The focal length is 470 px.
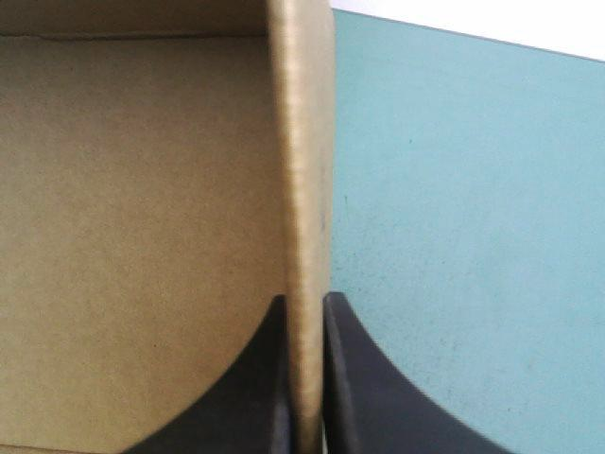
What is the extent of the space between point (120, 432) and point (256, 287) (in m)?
0.089

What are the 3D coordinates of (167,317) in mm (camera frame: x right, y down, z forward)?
(-52, 44, 183)

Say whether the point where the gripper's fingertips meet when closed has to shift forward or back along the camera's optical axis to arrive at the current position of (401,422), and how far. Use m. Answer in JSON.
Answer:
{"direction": "back", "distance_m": 0.056}

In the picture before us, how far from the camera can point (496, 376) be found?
38.5cm

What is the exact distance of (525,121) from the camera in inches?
18.29

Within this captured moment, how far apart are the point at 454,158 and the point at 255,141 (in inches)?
13.14

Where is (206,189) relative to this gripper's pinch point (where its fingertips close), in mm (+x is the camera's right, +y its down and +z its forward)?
(-37, -38, 51)

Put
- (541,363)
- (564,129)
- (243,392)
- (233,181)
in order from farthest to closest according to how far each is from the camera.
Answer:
(564,129) > (541,363) > (233,181) > (243,392)

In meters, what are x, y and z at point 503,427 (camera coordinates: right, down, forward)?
(0.159, 0.175, 0.371)

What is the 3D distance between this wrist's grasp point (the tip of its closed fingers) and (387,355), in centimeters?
29.8

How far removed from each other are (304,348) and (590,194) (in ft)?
1.444

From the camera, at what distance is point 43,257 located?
0.624 feet

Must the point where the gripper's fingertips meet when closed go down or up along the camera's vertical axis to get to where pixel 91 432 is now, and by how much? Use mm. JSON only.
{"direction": "down", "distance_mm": 63}

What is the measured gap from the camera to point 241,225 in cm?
17.4

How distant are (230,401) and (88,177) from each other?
0.134 metres

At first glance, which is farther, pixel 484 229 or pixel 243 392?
pixel 484 229

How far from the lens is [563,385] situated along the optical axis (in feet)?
1.245

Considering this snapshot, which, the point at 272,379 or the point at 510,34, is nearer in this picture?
the point at 272,379

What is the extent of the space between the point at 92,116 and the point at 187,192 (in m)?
0.044

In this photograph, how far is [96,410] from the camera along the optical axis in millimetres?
195

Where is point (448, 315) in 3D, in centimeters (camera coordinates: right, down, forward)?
(12.6, 9.5, 40.4)

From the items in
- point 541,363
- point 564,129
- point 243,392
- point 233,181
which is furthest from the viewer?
point 564,129

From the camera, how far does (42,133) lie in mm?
180

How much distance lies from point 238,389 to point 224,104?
0.112 metres

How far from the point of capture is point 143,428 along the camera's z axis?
195 millimetres

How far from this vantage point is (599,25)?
49.8cm
